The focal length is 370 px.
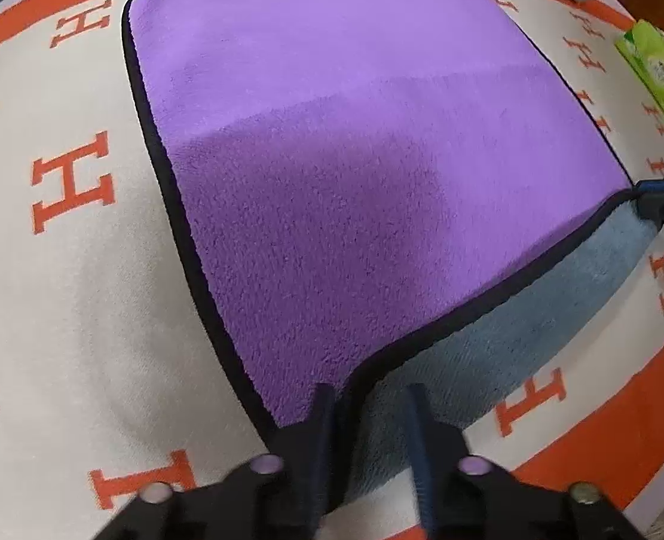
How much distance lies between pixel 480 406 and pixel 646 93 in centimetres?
45.4

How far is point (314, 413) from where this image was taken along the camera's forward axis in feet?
0.316

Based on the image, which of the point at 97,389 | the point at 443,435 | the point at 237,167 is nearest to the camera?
the point at 443,435

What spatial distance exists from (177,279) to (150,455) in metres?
0.069

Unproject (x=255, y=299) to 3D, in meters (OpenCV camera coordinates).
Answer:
(-0.028, 0.011, 0.134)

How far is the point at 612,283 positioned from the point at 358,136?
15.3cm

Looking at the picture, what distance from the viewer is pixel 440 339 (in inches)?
4.91

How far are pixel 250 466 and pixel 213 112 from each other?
5.78 inches

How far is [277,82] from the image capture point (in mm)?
164

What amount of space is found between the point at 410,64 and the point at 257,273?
148 mm

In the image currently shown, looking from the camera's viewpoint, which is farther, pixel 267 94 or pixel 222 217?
pixel 267 94

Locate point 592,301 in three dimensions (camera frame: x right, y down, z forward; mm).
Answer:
(128, 13, 148)

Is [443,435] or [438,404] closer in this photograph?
[443,435]

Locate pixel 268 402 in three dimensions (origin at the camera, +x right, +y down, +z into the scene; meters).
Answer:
(-0.023, 0.047, 0.125)

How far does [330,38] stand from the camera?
180 mm

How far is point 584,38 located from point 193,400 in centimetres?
48.1

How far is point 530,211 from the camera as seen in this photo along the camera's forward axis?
6.72 inches

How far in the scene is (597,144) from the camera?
0.208 meters

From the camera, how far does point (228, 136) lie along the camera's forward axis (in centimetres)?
15.2

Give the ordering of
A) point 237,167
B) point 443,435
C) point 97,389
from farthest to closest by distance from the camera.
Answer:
point 237,167 > point 97,389 > point 443,435

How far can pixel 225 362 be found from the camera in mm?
129

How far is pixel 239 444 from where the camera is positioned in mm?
122

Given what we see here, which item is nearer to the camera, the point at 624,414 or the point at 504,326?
the point at 504,326
